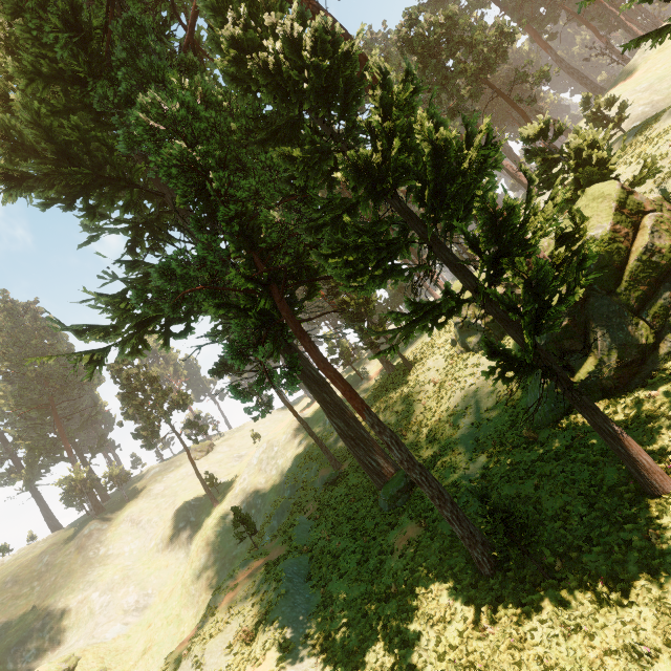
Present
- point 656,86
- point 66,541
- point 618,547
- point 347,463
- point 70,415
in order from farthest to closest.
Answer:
point 70,415 > point 66,541 > point 656,86 > point 347,463 > point 618,547

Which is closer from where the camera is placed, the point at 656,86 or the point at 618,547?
the point at 618,547

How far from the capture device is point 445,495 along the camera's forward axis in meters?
13.2

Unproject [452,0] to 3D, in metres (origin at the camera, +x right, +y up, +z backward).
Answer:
(17.87, 51.20, -51.28)

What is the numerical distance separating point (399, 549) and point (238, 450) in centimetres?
5654

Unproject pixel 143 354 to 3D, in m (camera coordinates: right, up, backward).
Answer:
(-14.34, -1.45, -25.02)

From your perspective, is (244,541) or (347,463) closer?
(347,463)

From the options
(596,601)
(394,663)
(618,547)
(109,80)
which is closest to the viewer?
(596,601)

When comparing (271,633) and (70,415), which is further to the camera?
(70,415)

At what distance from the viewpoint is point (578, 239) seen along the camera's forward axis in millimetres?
11133

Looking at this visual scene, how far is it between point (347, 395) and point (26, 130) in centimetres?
2640

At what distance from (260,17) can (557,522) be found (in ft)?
70.2

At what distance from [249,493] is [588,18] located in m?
87.4

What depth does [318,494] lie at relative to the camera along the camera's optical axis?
30156 millimetres

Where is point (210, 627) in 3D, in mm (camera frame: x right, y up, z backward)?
(-7060, -16454, -18906)

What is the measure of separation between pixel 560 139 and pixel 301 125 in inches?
3303

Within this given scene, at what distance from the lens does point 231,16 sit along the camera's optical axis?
1196 centimetres

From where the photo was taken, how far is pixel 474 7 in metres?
50.5

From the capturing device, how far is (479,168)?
983 centimetres

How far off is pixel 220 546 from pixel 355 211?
3901cm

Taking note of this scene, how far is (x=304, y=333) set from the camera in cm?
1535

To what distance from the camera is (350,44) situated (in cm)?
1045

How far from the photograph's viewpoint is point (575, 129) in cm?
1802
